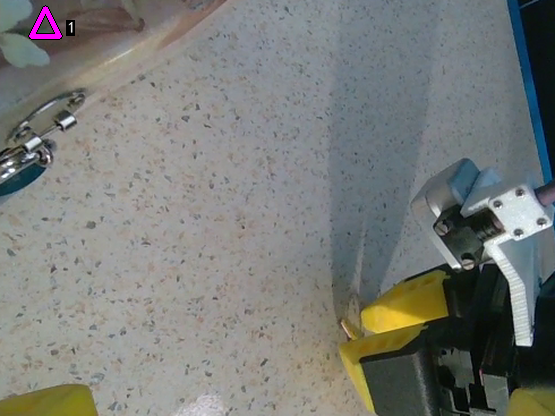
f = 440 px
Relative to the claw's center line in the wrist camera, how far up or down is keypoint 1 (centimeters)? up: 7.3
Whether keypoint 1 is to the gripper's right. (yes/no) No.
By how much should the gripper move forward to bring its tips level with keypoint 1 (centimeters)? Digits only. 4.1
